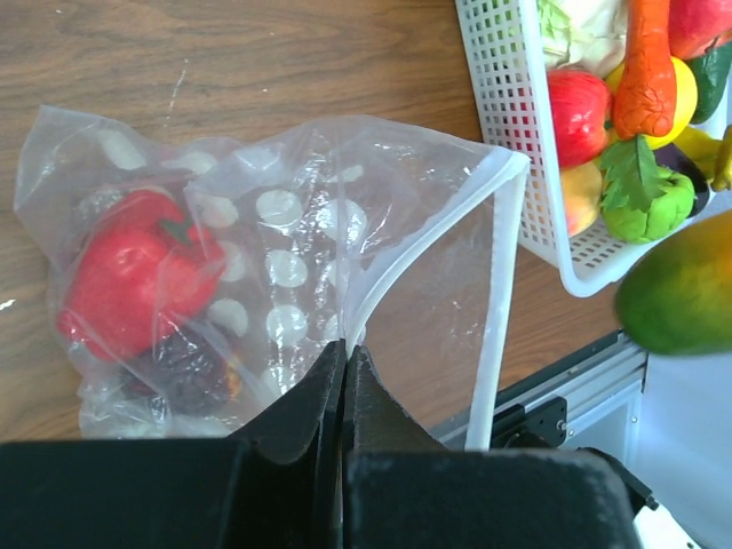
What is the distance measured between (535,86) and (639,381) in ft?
1.85

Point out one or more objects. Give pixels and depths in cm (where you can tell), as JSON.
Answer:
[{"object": "pale zipper", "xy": [500, 276]}, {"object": "red tomato-like food", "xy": [132, 276], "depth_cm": 24.7}, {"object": "mango", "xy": [681, 300], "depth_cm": 19.6}, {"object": "carrot", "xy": [646, 63], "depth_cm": 31.0}]

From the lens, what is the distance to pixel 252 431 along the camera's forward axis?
76 millimetres

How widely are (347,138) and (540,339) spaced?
0.35m

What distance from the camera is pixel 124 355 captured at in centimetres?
26.5

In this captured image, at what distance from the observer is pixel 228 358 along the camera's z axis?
0.921 ft

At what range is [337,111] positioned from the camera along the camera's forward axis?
337mm

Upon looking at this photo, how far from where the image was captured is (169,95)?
277 mm

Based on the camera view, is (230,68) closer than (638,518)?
Yes

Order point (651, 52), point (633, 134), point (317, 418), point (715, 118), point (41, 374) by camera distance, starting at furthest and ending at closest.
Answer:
point (715, 118), point (633, 134), point (651, 52), point (41, 374), point (317, 418)

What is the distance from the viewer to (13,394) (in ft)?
0.88

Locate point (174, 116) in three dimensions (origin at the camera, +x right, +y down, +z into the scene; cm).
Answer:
(-12.6, -10.3, 28.1)

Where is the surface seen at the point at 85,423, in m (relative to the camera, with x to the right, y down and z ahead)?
(-0.180, 0.091, 0.275)

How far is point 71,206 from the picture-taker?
263 mm

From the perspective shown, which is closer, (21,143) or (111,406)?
(21,143)

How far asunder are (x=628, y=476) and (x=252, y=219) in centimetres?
42.4

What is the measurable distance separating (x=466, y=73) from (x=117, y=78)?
27.5 centimetres

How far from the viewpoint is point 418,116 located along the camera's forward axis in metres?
0.38
